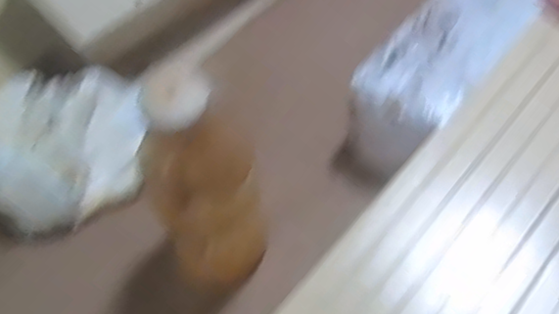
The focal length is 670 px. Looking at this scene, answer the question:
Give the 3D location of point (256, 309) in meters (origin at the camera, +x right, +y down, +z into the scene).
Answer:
(-0.017, 0.117, 0.539)

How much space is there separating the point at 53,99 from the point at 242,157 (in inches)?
8.09

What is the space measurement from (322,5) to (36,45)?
326mm

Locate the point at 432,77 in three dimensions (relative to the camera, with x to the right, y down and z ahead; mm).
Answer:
(116, -60, 499)

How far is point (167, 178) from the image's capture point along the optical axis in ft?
1.32

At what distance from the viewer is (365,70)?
51.7 cm

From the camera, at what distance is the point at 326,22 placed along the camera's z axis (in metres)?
0.83

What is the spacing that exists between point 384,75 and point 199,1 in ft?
0.62

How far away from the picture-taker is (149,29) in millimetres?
581

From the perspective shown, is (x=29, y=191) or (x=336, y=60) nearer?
(x=29, y=191)

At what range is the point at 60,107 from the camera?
0.56 meters

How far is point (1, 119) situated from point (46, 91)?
0.133 ft

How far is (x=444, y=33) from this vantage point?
512 millimetres

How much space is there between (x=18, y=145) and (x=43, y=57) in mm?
197

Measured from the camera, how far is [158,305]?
532mm

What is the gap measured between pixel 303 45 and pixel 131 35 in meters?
0.32

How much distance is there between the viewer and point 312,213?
22.75 inches

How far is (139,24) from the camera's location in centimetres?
57.5

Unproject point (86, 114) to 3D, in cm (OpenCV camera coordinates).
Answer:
(-15.3, -3.5, 55.7)
